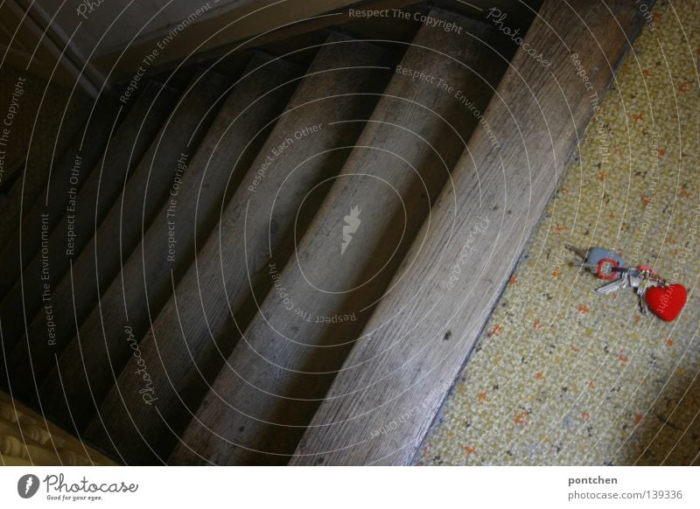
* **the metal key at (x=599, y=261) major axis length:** 71mm
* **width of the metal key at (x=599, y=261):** 31mm
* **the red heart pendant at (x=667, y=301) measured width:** 45mm
